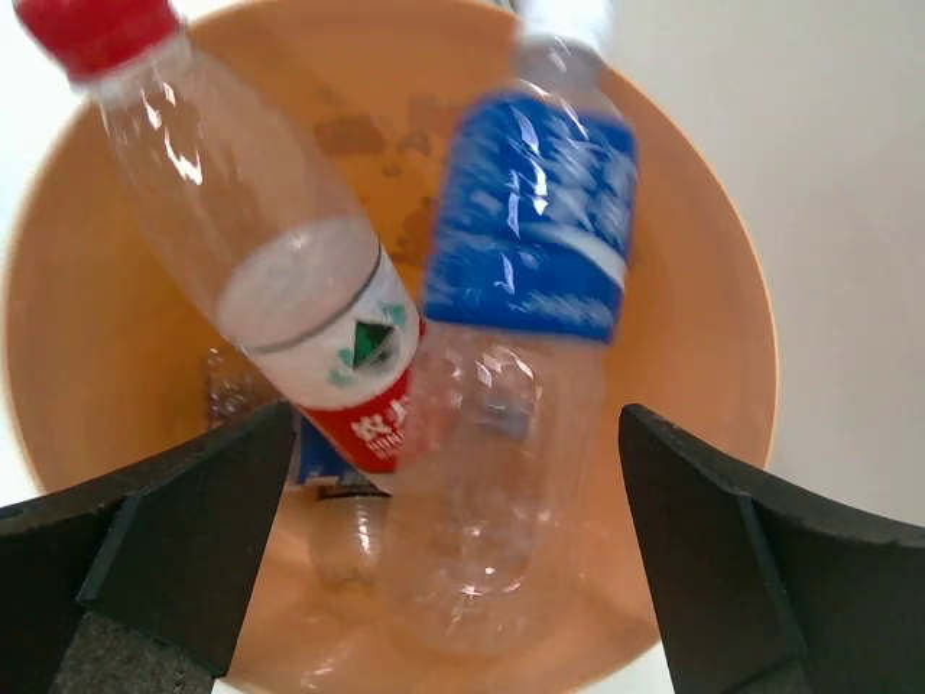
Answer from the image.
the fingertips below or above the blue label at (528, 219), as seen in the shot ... below
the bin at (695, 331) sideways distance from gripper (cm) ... right: 9.2
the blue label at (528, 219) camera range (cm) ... 15.6
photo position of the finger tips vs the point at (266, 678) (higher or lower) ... higher
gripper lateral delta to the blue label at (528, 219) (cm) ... right: 2.0
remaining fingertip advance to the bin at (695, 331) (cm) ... 6.5
